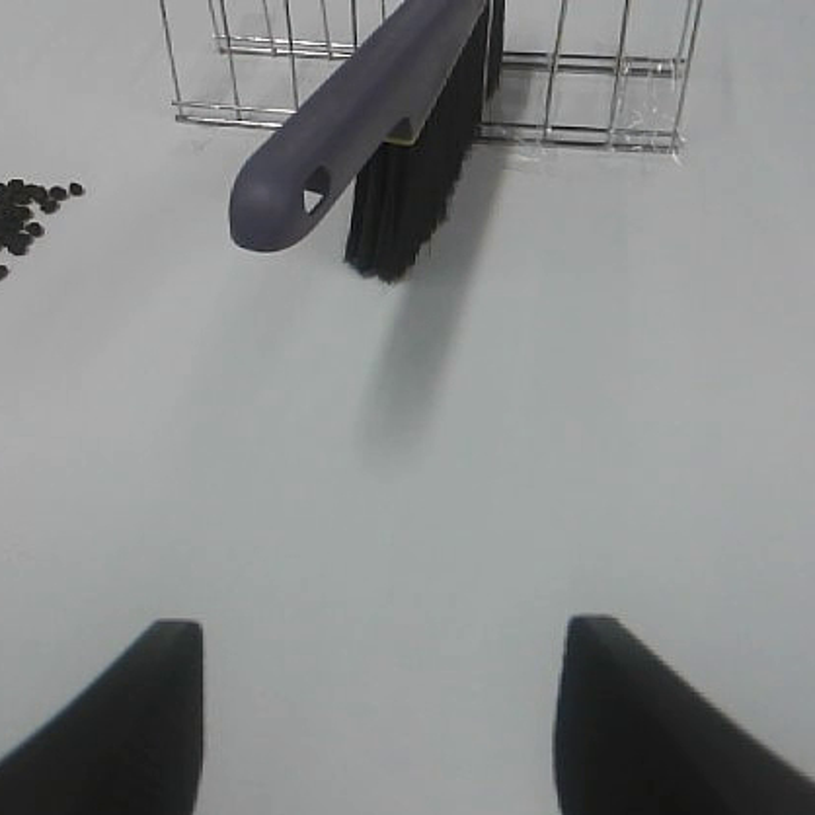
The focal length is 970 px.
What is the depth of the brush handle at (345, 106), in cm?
35.5
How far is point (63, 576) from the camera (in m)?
0.400
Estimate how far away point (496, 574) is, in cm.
39.2
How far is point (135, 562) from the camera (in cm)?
40.2
